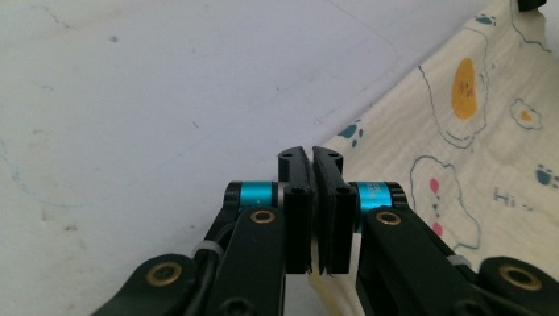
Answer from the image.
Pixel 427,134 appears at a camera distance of 0.20 m.
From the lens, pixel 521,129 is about 0.23 m away.
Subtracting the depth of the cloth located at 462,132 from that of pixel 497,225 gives -0.03 m.
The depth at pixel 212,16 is 0.24 m.
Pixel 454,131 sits 0.21 m from the camera.
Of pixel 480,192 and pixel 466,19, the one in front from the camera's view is pixel 480,192.
